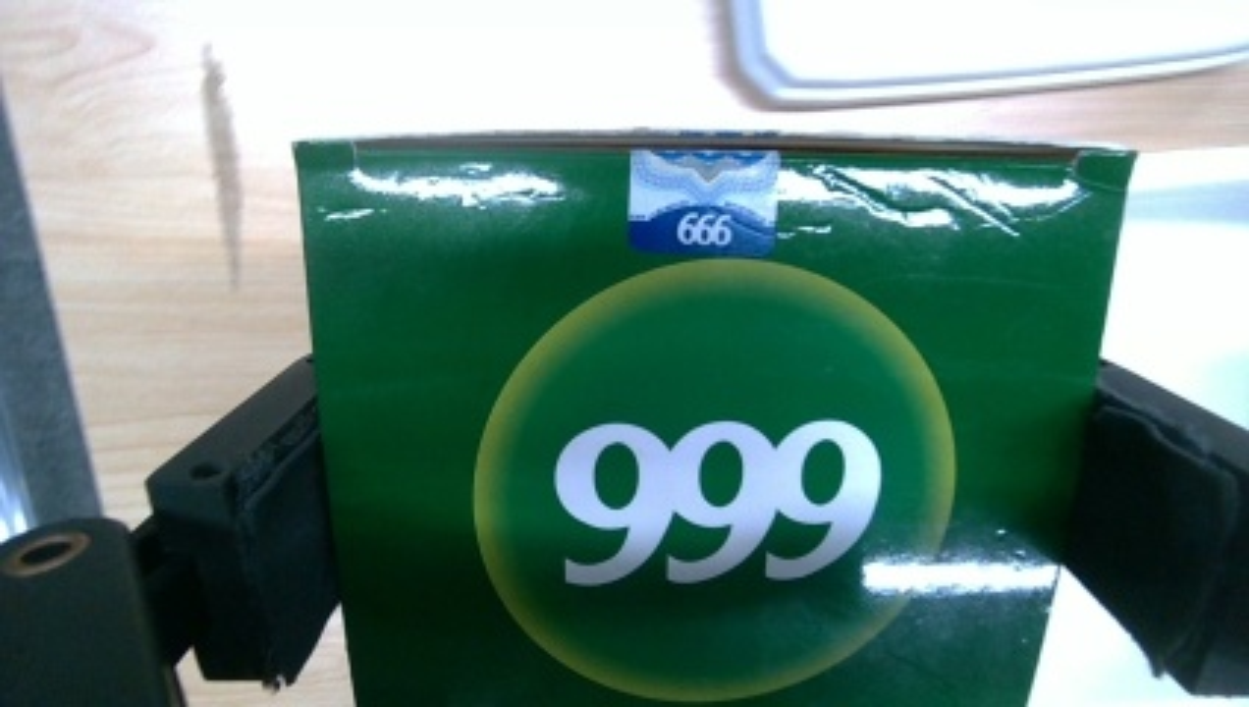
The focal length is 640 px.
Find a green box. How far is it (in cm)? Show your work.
Location: (708, 357)
Edge pixels: (326, 418), (1083, 422)
Size in pixels = √((1083 − 326)² + (422 − 418)²) = 757 px
Physical size ≈ 8.6 cm
Distance from the camera = focal length × physical size ÷ size in pixels = 640 × 8.6 ÷ 757 = 7.3 cm
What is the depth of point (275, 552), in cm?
6.6
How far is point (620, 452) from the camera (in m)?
0.071
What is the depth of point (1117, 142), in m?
0.290
